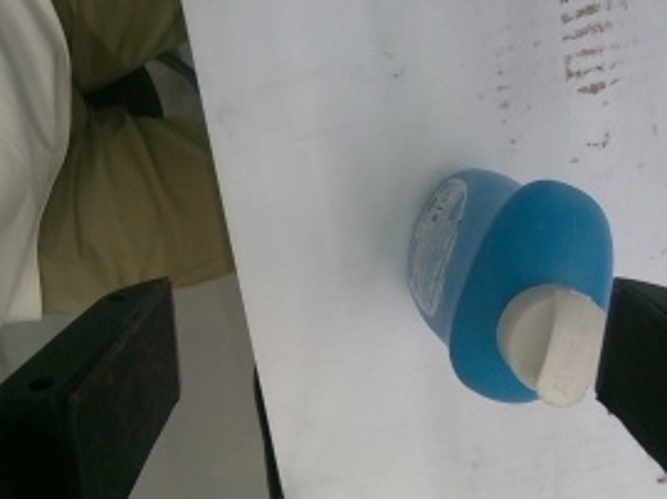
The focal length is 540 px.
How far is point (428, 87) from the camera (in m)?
0.33
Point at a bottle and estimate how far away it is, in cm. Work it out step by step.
Position in the image: (510, 240)
Opposite edges: (491, 397), (522, 187)
Size in the image = √((522 - 491)² + (397 - 187)²) = 212 px
True size ≈ 7.8 cm
Distance = focal length · true size / size in the image = 540 · 7.8 / 212 = 19.9 cm
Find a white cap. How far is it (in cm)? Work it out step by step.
Position in the image: (552, 322)
Opposite edges: (539, 397), (558, 287)
Size in the image = √((558 - 539)² + (397 - 287)²) = 112 px
True size ≈ 3.4 cm
Distance = focal length · true size / size in the image = 540 · 3.4 / 112 = 16.4 cm
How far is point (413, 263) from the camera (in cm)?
32.2
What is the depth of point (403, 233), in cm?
35.0
